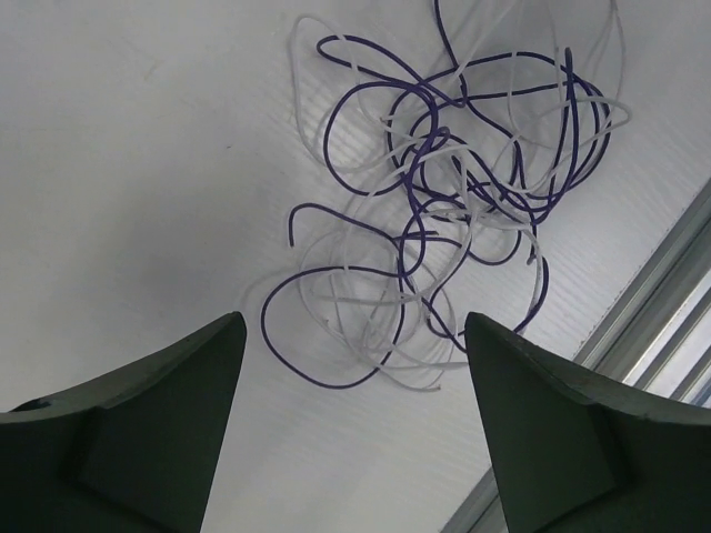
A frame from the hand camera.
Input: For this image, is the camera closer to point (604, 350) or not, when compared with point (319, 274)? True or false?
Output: False
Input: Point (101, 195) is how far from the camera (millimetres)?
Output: 191 mm
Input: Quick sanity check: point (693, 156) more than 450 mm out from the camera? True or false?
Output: False
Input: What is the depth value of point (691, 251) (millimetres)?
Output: 262 mm
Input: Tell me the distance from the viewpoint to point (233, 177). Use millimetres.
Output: 199 mm
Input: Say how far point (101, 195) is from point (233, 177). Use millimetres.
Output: 58 mm
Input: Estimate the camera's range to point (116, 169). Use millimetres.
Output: 190 mm
